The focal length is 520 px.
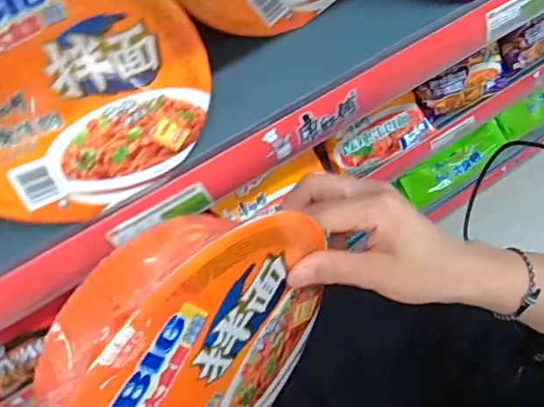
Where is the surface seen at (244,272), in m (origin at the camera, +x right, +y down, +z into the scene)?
(-0.012, 0.034, 0.275)

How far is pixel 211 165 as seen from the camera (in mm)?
431

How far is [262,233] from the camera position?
0.264m

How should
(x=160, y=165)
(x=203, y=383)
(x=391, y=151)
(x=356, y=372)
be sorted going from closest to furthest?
(x=203, y=383)
(x=160, y=165)
(x=356, y=372)
(x=391, y=151)

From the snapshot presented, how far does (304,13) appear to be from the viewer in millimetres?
441

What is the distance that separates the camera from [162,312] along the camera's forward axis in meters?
0.234

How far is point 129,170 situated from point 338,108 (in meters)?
0.173

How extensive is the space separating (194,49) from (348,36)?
0.519ft

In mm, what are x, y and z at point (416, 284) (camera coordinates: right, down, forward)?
(92, 51, 325)

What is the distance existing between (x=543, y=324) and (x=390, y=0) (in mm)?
297

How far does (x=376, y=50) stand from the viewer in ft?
1.496

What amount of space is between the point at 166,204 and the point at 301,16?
0.648ft

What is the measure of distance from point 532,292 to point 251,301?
7.15 inches

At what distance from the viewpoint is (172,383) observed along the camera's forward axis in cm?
26.3

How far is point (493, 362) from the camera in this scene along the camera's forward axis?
0.459m

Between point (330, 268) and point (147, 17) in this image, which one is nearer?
point (330, 268)

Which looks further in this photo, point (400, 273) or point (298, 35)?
point (298, 35)

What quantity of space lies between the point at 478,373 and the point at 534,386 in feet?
0.161

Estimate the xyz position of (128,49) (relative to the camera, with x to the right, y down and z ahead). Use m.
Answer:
(-0.096, -0.106, 0.359)

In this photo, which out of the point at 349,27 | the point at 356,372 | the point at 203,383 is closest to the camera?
the point at 203,383

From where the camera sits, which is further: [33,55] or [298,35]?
[298,35]

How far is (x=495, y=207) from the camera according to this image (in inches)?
44.24

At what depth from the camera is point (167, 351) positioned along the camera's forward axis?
0.251 m
